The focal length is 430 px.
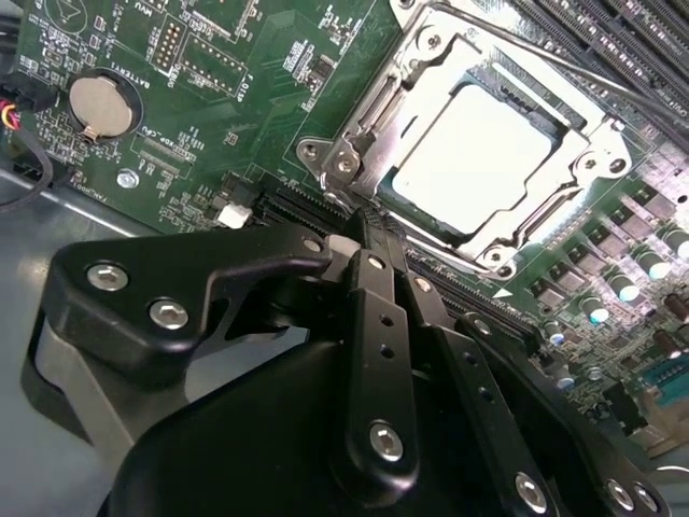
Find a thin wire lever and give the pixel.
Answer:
[603, 81]

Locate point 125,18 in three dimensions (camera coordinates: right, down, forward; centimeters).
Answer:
(-6.6, -7.3, 12.9)

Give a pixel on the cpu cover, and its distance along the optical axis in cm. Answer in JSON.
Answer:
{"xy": [538, 215], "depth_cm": 15.7}

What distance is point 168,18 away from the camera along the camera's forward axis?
0.13 m

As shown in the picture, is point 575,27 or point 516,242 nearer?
point 575,27

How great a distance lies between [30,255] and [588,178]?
199mm

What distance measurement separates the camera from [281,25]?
129 millimetres

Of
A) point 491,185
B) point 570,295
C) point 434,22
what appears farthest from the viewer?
point 570,295

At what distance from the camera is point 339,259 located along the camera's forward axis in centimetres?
12.0

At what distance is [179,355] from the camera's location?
0.218 ft

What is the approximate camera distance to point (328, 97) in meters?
0.14

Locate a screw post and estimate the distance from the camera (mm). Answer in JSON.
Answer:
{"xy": [342, 164], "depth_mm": 148}

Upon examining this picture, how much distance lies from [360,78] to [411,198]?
0.144ft

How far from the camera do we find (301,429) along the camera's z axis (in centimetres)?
6.7

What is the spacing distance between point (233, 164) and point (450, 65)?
0.08 m

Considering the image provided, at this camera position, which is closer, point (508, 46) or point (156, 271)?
point (156, 271)

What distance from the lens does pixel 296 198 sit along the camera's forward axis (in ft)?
0.52

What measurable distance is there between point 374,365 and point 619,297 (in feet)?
0.47

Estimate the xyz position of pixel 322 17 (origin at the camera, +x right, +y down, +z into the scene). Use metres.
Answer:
(-0.006, -0.072, 0.128)

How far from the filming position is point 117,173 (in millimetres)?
158
